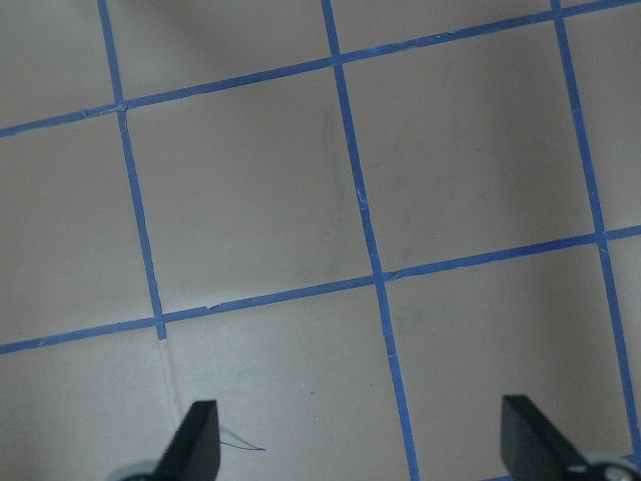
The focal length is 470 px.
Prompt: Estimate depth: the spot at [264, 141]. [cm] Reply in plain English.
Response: The image puts the spot at [264, 141] at a depth of 50.5 cm.

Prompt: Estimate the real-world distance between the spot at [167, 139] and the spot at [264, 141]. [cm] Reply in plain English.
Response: Straight-line distance, the spot at [167, 139] to the spot at [264, 141]: 10.7 cm.

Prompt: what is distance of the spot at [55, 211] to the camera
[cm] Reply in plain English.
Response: The spot at [55, 211] has a depth from the camera of 51.7 cm.

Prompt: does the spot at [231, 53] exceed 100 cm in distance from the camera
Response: No

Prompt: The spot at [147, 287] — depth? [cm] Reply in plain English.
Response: Looking through the camera, the spot at [147, 287] is about 51.4 cm away.

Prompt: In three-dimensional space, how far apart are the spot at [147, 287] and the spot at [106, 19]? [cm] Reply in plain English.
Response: The distance separating the spot at [147, 287] and the spot at [106, 19] is roughly 29.8 cm.

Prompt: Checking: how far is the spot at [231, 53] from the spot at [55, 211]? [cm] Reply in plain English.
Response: As the crow flies, the spot at [231, 53] to the spot at [55, 211] is 26.2 cm.

